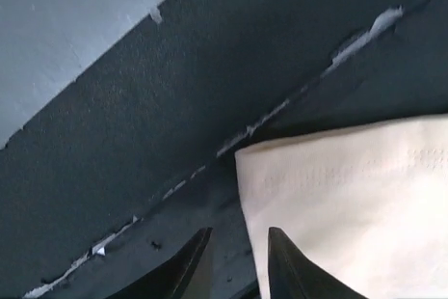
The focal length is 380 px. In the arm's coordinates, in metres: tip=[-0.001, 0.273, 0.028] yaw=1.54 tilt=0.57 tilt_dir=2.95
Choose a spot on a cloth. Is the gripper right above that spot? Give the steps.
Cloth: at (423, 207)
Where the gripper would land: (236, 219)
Gap right in the picture ≈ 0.082 m
Gap up in the picture ≈ 0.006 m
Picture right, in the arm's axes = (cos(yaw), sin(yaw)) = (cos(1.54), sin(1.54)) = (0.031, 1.000)
Picture up, in the arm's axes = (-sin(yaw), cos(yaw)) = (-1.000, 0.031)
Move = gap right × picture right + gap up × picture up = 0.082 × (0.031, 1.000) + 0.006 × (-1.000, 0.031) = (-0.003, 0.082) m
Goal = tip + move = (-0.001, 0.273) + (-0.003, 0.082) = (-0.004, 0.355) m
Distance to move = √((-0.003)² + 0.082²) = 0.082 m
Lined up (within 0.02 m)? 0.082 ≥ 0.02, so no
